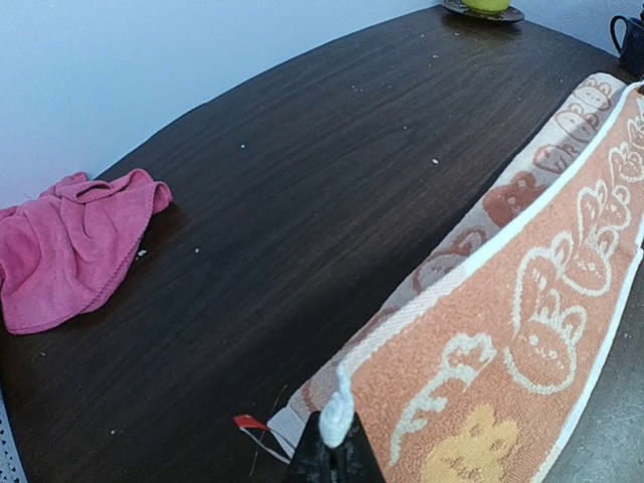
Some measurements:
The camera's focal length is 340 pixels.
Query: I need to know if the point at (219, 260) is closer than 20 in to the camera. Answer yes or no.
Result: yes
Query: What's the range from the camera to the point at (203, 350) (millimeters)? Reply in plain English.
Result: The range from the camera to the point at (203, 350) is 194 mm.
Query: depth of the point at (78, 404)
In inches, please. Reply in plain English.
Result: The depth of the point at (78, 404) is 7.0 in.
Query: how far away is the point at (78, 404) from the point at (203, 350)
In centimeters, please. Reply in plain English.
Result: The segment joining the point at (203, 350) and the point at (78, 404) has a length of 11.1 cm.
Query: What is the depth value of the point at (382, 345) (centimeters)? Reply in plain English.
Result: The point at (382, 345) lies at roughly 9.4 cm from the camera.
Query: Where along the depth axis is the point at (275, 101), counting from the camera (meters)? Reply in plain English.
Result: In this image, the depth of the point at (275, 101) is roughly 0.354 m.
